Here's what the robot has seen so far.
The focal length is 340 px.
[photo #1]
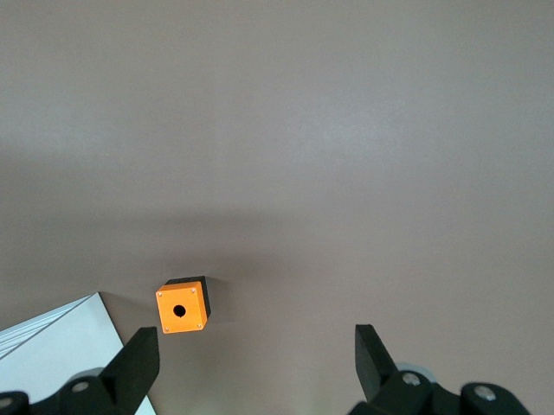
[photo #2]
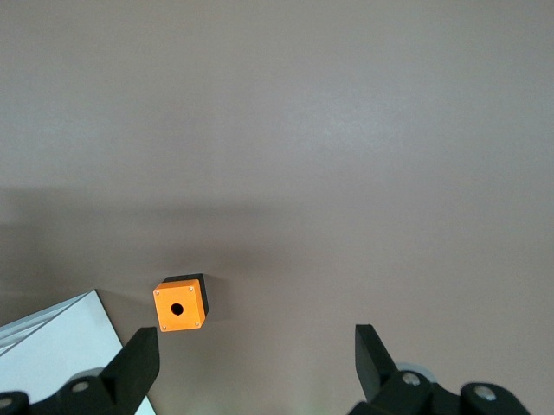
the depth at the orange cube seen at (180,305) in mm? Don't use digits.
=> five hundred seventy-eight millimetres
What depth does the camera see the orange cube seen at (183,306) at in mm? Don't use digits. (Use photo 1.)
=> five hundred seventy-two millimetres
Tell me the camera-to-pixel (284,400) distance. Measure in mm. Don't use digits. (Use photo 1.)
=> six hundred sixty-three millimetres
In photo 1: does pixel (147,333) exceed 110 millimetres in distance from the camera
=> yes
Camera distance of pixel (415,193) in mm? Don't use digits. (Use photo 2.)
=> five hundred eighty-seven millimetres
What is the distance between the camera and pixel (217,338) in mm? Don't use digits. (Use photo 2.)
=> six hundred forty-five millimetres
